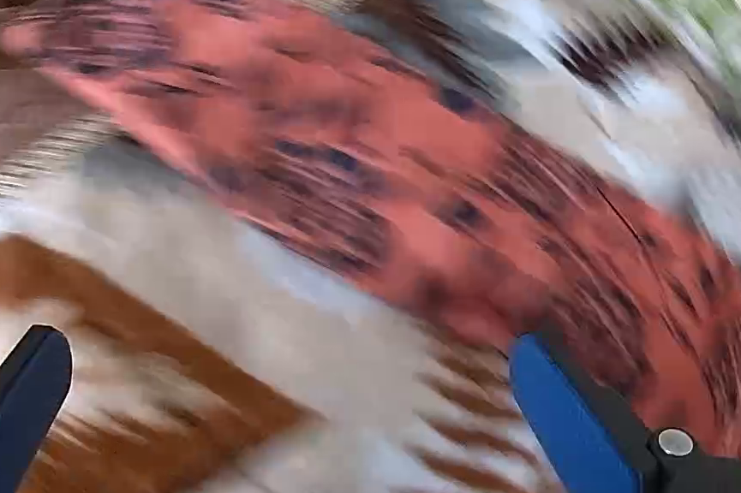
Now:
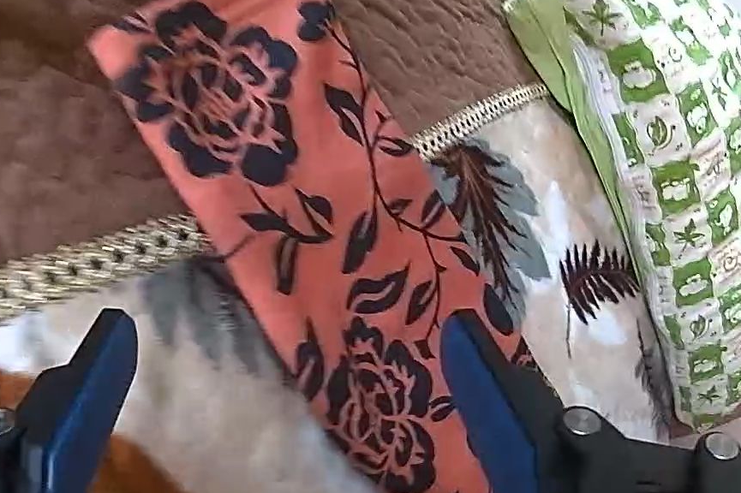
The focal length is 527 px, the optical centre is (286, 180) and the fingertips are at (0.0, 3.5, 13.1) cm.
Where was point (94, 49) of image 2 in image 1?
[2, 42]
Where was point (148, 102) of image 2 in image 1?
[51, 55]
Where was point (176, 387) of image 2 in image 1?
[115, 218]
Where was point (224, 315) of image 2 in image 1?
[143, 160]
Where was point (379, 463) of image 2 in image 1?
[322, 246]
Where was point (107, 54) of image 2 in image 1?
[19, 42]
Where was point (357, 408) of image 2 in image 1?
[285, 205]
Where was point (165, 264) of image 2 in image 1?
[92, 141]
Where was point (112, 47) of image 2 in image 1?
[14, 36]
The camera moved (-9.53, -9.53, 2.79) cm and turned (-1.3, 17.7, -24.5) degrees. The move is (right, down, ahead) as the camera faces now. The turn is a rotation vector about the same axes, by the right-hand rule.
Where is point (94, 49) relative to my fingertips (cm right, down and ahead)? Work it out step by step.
In image 1: (2, 42)
Lens distortion: too large to triangulate
Depth ≈ 15.3 cm
Right of the camera ≈ -6.0 cm
Down from the camera ≈ -4.1 cm
Offset = (right, down, depth) − fingertips = (-6.0, -4.1, 15.3) − (0.0, 3.5, 13.1) = (-6.0, -7.6, 2.2) cm
Between the fingers? no
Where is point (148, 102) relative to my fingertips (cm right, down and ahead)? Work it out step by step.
In image 1: (51, 55)
Lens distortion: too large to triangulate
Depth ≈ 15.9 cm
Right of the camera = (x − centre x) × depth ÷ focal length = (148 − 286) × 15.9 ÷ 527 = -4.2 cm
Down from the camera = (y − centre y) × depth ÷ focal length = (102 − 180) × 15.9 ÷ 527 = -2.4 cm
Offset = (right, down, depth) − fingertips = (-4.2, -2.4, 15.9) − (0.0, 3.5, 13.1) = (-4.2, -5.9, 2.8) cm
Between the fingers? no
